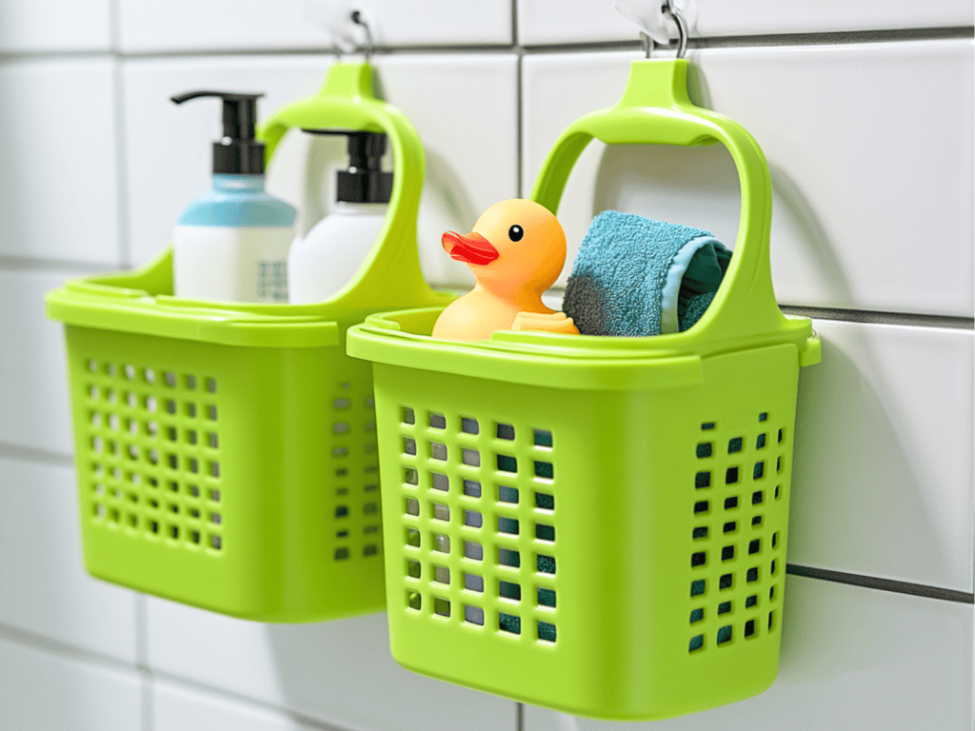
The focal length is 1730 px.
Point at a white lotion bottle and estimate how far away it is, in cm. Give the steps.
Pixel: (233, 218)
Edges: (231, 300), (237, 93)
Span in the image = sqrt((237 - 231)^2 + (300 - 93)^2) = 207 px
Actual span ≈ 10.4 cm
Distance from the camera = focal length * actual span / span in the image = 1730 * 10.4 / 207 = 86.9 cm
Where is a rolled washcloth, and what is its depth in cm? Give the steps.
Pixel: (643, 277)
Edges: (567, 290), (730, 257)
Span in the image = sqrt((730 - 567)^2 + (290 - 257)^2) = 166 px
Actual span ≈ 7.4 cm
Distance from the camera = focal length * actual span / span in the image = 1730 * 7.4 / 166 = 77.1 cm
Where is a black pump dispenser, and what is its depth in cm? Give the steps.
Pixel: (235, 133)
Edges: (219, 91), (250, 174)
Span in the image = sqrt((250 - 219)^2 + (174 - 91)^2) = 89 px
Actual span ≈ 4.5 cm
Distance from the camera = focal length * actual span / span in the image = 1730 * 4.5 / 89 = 87.5 cm
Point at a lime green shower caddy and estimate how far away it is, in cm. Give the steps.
Pixel: (597, 475)
Edges: (538, 703), (685, 66)
Span in the image = sqrt((685 - 538)^2 + (703 - 66)^2) = 654 px
Actual span ≈ 28.4 cm
Distance from the camera = focal length * actual span / span in the image = 1730 * 28.4 / 654 = 75.1 cm
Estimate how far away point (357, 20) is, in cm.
91.9
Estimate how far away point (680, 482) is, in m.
0.736
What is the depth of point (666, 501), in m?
0.732
